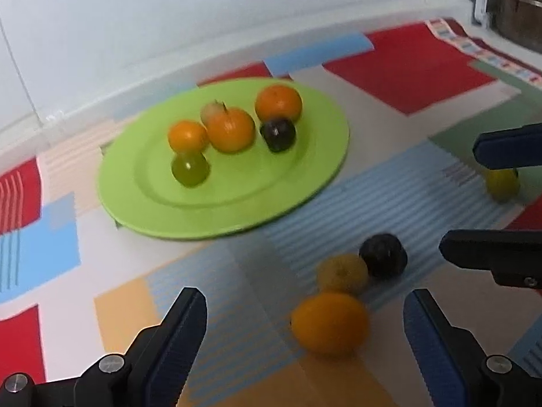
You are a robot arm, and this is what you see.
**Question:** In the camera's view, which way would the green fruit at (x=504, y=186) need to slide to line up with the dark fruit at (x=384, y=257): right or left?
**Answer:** Left.

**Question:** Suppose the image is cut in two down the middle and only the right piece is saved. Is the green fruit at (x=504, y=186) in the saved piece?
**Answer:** Yes.

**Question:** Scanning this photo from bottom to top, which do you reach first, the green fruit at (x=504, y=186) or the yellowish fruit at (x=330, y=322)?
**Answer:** The yellowish fruit.

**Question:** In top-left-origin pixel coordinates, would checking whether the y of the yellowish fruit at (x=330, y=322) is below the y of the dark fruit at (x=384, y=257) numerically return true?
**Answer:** No.

